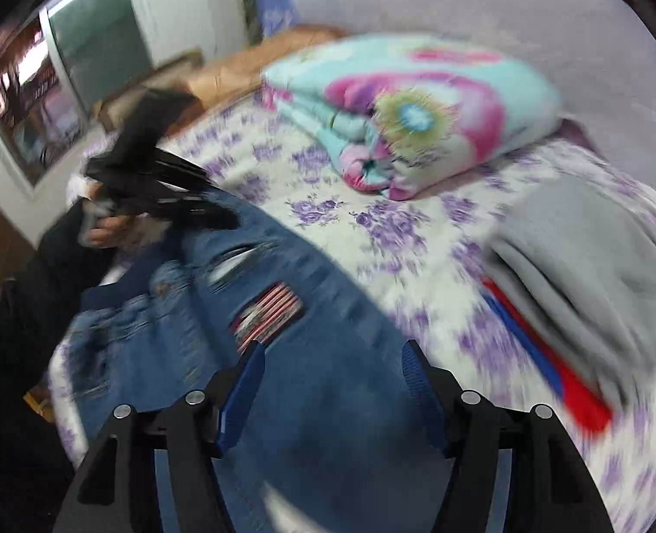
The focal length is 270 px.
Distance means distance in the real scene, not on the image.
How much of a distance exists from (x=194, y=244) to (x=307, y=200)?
127 millimetres

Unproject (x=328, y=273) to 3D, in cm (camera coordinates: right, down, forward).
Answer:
(0.0, 0.6, 21.4)

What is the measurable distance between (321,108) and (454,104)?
170 millimetres

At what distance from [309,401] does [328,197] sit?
20.4 centimetres

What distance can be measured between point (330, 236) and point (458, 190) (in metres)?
0.160

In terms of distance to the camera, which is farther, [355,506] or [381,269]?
[381,269]

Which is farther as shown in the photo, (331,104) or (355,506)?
(331,104)

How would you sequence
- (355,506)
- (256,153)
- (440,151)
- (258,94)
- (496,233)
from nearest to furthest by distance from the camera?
(355,506) < (496,233) < (440,151) < (256,153) < (258,94)

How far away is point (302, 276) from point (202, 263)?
9.3cm

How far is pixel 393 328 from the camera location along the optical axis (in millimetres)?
200

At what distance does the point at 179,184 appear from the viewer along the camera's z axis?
241 millimetres

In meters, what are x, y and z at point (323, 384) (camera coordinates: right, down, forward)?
(-0.003, 0.080, 0.171)

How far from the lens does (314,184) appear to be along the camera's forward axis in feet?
0.982

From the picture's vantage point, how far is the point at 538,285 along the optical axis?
148 mm

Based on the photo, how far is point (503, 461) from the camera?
0.432 feet

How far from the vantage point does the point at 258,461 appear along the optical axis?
0.151m

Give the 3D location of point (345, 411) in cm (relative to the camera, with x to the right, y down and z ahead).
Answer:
(1.1, 9.6, 16.0)

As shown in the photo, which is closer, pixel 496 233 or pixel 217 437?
pixel 217 437

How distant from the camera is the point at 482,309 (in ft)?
0.692

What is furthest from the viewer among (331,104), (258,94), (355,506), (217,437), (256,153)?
(258,94)

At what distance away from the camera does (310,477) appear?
144 mm

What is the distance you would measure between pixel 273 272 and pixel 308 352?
2.74 inches

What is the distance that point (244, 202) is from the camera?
0.246 meters
